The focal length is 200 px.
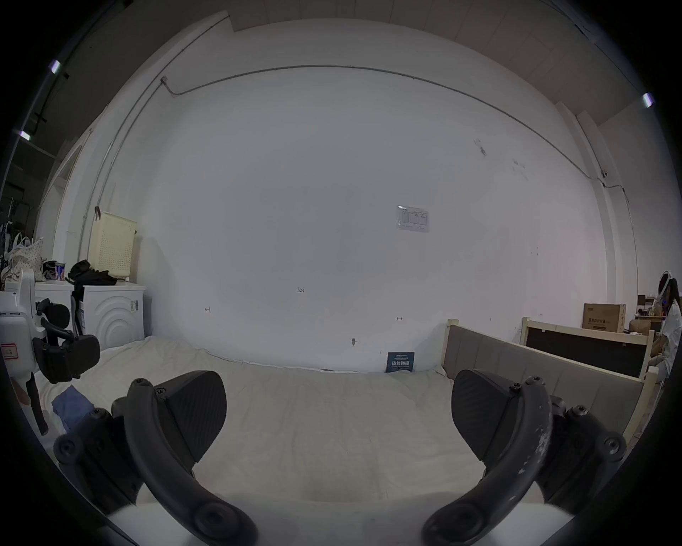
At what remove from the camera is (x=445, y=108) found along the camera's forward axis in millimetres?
1289

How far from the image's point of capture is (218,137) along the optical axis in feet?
3.973

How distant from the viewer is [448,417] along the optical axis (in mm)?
568

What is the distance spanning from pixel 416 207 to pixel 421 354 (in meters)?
0.950

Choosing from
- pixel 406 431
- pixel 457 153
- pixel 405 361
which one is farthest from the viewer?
pixel 457 153

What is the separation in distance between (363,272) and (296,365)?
0.695m

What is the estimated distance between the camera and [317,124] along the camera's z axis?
123.1cm

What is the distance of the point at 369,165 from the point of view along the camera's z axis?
1.225 m

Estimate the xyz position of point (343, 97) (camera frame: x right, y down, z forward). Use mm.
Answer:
(18, -1452, 1251)

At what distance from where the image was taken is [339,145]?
48.31 inches

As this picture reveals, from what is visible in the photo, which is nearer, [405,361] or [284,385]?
[284,385]

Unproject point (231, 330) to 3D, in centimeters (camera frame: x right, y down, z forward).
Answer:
(-70.2, 36.2, 113.3)

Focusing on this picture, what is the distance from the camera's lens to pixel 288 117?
1.228 meters

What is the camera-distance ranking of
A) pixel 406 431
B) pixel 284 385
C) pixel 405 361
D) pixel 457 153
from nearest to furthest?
1. pixel 406 431
2. pixel 284 385
3. pixel 405 361
4. pixel 457 153

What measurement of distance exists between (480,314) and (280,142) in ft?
6.162

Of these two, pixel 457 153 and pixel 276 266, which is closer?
pixel 276 266

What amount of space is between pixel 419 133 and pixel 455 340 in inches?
58.93

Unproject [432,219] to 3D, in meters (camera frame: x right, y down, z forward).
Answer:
(0.602, -0.355, 1.216)

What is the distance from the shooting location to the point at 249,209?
1.189m

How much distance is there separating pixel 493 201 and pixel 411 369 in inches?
55.45

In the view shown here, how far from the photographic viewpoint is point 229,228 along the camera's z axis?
1179 mm

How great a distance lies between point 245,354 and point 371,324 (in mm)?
816

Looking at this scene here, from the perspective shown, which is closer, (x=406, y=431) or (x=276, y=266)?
(x=406, y=431)
